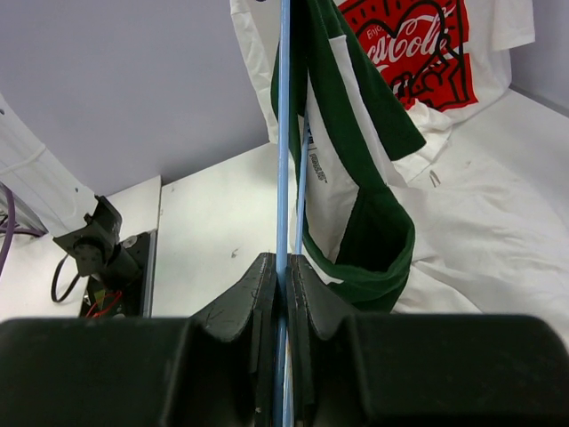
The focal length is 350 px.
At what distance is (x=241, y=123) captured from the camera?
76.4 centimetres

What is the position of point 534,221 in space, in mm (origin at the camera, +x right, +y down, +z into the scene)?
(311, 12, 425)

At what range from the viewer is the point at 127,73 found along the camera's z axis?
65.1 centimetres

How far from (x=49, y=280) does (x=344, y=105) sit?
0.69 m

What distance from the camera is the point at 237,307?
86 mm

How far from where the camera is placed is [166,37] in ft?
2.08

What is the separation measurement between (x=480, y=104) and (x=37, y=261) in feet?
2.98

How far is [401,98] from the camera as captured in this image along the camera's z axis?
2.151ft

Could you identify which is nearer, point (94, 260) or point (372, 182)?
point (372, 182)

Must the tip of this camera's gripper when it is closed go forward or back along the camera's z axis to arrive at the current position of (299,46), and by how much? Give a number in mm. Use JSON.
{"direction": "forward", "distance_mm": 26}

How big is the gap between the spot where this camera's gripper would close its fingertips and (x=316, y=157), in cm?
7.7

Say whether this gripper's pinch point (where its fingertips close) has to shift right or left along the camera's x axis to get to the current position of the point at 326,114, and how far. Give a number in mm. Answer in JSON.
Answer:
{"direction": "right", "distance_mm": 24}

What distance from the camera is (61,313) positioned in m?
0.57

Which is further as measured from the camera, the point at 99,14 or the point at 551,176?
the point at 99,14

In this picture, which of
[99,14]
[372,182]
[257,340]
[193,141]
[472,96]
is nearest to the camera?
[257,340]

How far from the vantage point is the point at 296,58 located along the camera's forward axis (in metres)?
0.18

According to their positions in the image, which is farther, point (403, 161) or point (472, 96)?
point (472, 96)

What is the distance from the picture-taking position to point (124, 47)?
2.031ft

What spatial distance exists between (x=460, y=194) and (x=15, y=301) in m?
0.78

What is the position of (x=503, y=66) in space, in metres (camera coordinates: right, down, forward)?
(0.391, -0.256, 0.608)

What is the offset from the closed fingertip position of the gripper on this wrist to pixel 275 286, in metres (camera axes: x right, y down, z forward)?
(-0.002, 0.003, -0.035)

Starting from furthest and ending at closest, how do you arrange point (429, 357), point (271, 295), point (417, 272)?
1. point (417, 272)
2. point (271, 295)
3. point (429, 357)

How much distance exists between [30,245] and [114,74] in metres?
0.43

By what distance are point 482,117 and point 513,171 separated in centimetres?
14.7

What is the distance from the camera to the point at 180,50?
0.65m

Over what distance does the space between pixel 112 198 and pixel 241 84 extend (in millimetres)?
389

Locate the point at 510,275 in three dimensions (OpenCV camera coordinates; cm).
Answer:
(25.6, 7.0, 38.7)
